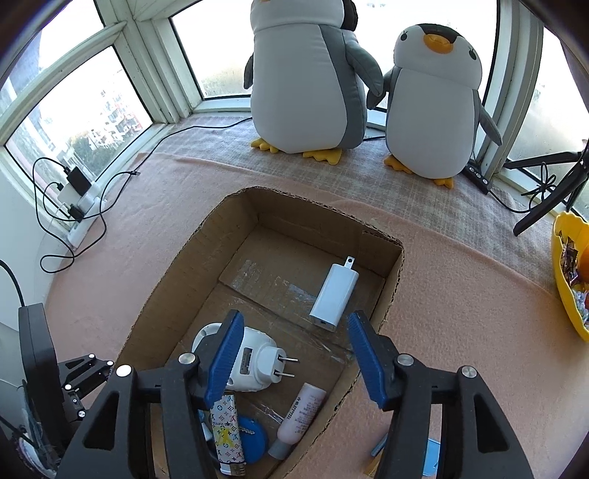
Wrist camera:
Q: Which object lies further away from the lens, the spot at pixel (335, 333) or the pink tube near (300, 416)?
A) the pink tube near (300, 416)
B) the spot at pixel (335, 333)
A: B) the spot at pixel (335, 333)
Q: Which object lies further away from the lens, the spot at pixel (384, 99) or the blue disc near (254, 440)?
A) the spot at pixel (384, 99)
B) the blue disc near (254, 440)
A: A) the spot at pixel (384, 99)
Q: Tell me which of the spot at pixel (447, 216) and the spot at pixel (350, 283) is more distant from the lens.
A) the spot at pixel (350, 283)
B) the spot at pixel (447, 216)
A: B) the spot at pixel (447, 216)
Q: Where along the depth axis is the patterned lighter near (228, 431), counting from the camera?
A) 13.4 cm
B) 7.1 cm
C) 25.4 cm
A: A) 13.4 cm
